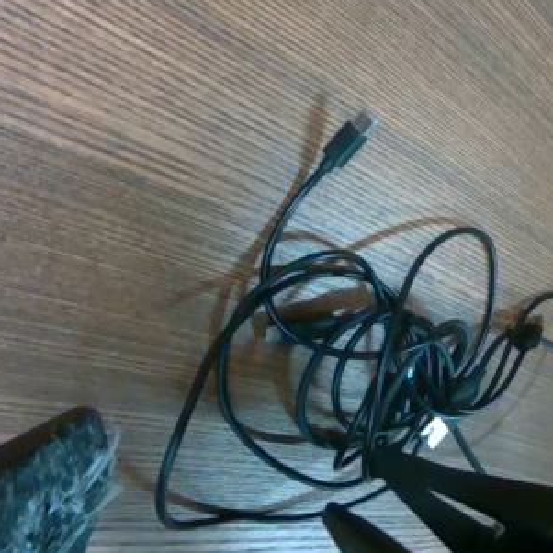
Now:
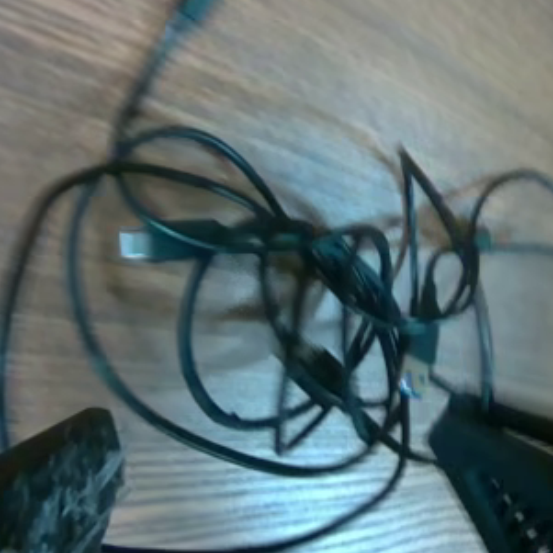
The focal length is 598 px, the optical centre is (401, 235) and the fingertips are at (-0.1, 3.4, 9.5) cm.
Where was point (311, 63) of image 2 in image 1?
[362, 191]
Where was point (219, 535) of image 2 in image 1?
out of view
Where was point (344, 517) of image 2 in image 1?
out of view
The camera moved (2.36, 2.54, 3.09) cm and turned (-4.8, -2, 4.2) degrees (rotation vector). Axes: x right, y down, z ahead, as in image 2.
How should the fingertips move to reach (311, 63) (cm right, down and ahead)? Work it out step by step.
In image 1: (362, 191)
Lens distortion: small
With the camera's turn undone = (362, 191) rotated by (4.8, 2, -4.2) degrees = (378, 143)
Shift in y = 143 - 63 = 80 px
Pixels from centre = 143 - 235 = -92 px
Depth = (focal length * move down - pixels from centre * move ahead) / shift = (598 * 2.54 - (-92) * 3.09) / 80 = (1518.92 - (-284.28)) / 80 = 1803.2 / 80 = 22.5 cm
Right of the camera = (x - centre x) * depth / focal length = (311 - 401) * 22.5 / 598 = -3.4 cm
Down from the camera = (y - centre y) * depth / focal length = (63 - 235) * 22.5 / 598 = -6.5 cm
Offset = (right, down, depth) - fingertips = (-3.4, -6.5, 22.5) - (-0.1, 3.4, 9.5) = (-3.3, -9.9, 13.0) cm
Would closing now pinch that exact spot? no
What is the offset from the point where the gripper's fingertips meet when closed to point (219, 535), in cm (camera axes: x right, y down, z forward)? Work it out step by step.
In image 1: out of view, so can't triangulate
Depth ~ 25.0 cm
Right of the camera ~ -7.7 cm
Down from the camera ~ 12.7 cm
Offset = (right, down, depth) - fingertips = (-7.7, 12.7, 25.0) - (-0.1, 3.4, 9.5) = (-7.6, 9.3, 15.5) cm
Would closing now pinch that exact spot? no
